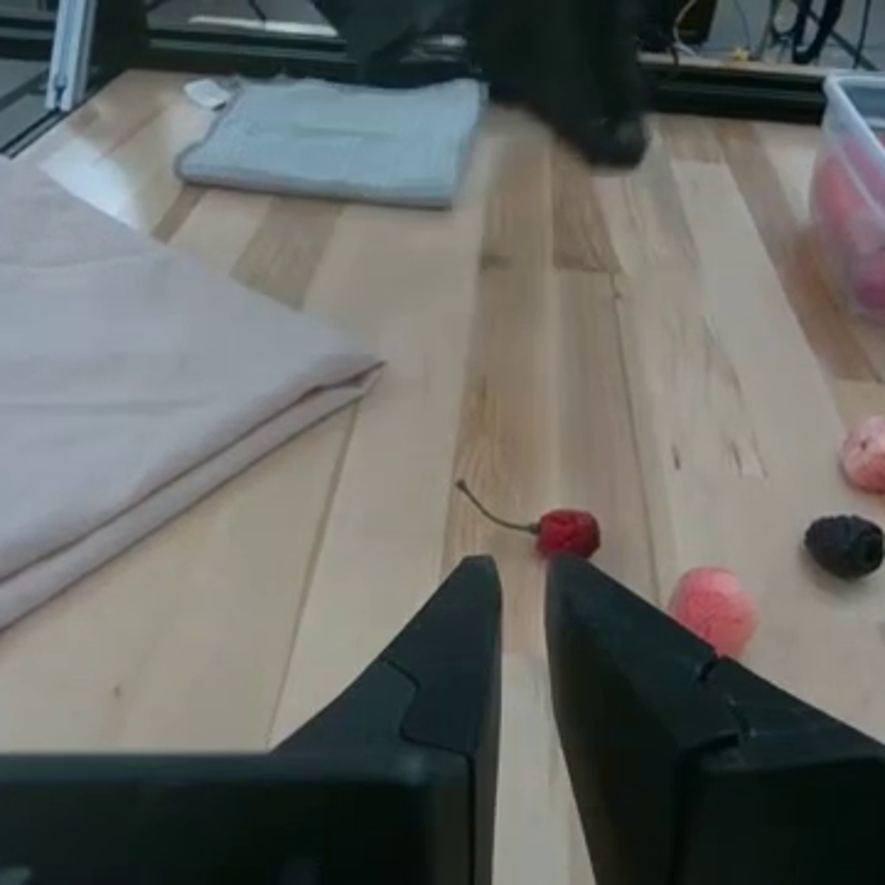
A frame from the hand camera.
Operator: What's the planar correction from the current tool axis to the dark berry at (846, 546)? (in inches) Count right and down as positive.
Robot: (5.1, 3.0)
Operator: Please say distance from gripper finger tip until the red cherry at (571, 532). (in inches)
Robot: 7.0
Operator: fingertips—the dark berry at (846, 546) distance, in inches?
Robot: 8.5
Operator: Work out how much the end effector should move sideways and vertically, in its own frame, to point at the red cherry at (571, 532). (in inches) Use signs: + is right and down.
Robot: (1.3, 2.8)
